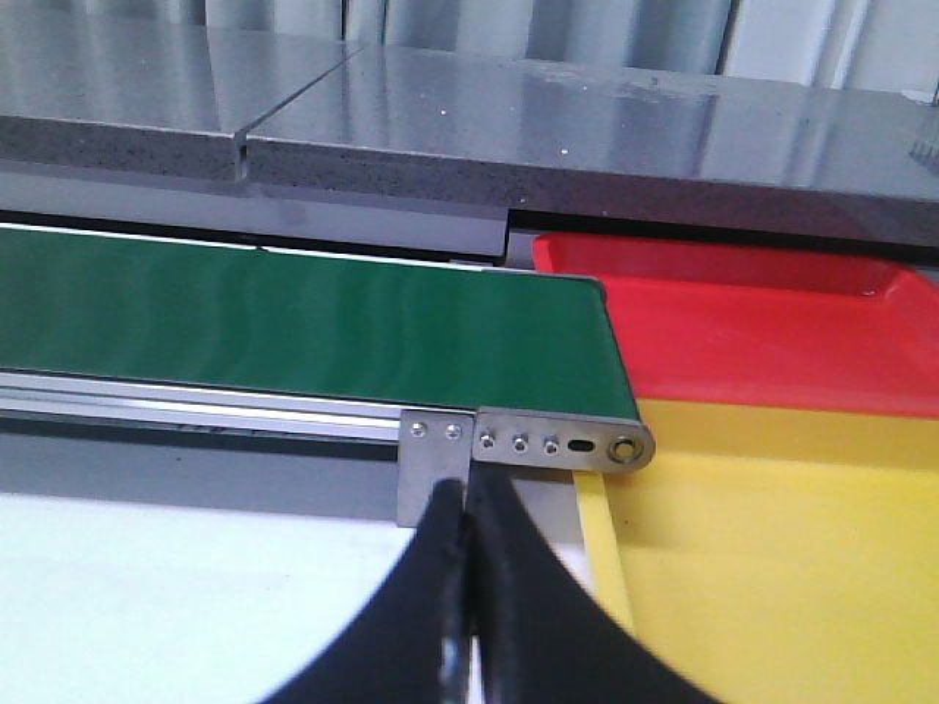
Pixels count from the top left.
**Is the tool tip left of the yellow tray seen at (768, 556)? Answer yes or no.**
Yes.

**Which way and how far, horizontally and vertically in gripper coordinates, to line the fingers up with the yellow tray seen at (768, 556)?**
5.6 inches to the right and 5.9 inches down.

